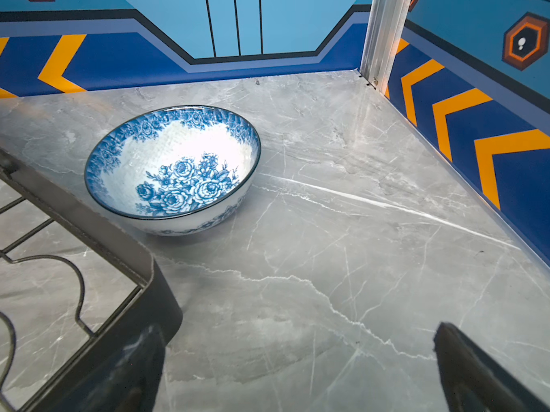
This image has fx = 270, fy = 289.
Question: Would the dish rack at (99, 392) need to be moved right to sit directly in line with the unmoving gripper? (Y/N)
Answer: Y

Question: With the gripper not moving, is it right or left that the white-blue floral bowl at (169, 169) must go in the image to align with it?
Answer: right

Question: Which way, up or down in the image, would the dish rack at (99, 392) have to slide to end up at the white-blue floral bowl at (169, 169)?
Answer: up

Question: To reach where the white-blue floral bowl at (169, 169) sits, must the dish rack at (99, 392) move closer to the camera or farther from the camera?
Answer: farther

